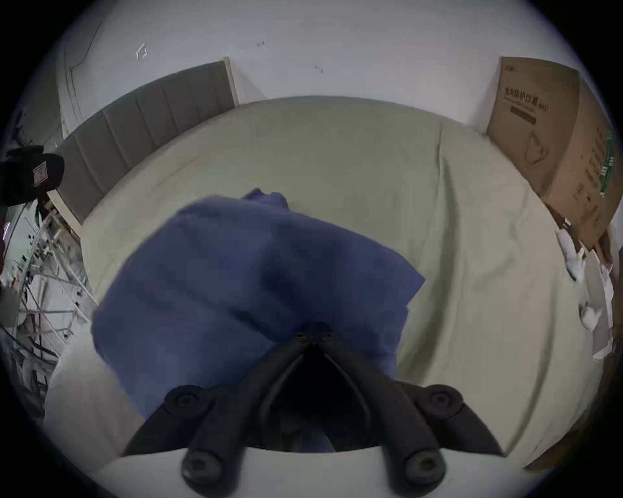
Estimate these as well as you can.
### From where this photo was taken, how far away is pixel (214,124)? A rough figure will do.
Roughly 58 cm.

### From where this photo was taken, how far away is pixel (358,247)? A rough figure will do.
Roughly 12 cm.

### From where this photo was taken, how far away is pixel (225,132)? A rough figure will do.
Roughly 45 cm.

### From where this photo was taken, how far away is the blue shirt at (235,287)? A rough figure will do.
Roughly 12 cm.

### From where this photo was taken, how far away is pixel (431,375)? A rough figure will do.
Roughly 9 cm.

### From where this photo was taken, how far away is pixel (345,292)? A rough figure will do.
Roughly 12 cm.

